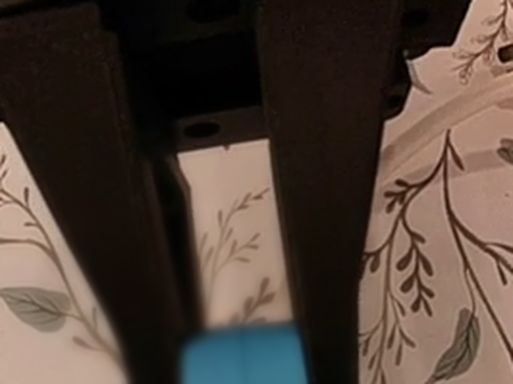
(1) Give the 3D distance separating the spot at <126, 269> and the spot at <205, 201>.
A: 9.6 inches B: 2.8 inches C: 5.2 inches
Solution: C: 5.2 inches
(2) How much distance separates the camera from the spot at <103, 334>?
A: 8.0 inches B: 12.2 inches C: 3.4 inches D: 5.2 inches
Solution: A: 8.0 inches
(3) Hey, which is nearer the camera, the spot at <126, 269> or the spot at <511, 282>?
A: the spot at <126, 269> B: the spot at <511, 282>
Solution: A: the spot at <126, 269>
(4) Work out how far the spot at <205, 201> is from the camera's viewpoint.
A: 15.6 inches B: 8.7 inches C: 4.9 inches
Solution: B: 8.7 inches
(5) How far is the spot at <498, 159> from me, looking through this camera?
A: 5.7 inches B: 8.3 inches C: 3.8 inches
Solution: B: 8.3 inches
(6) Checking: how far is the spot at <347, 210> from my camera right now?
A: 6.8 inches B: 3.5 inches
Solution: B: 3.5 inches
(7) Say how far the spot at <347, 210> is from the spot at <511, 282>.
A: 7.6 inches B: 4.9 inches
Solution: B: 4.9 inches
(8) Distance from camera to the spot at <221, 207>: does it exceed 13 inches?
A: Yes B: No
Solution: B: No
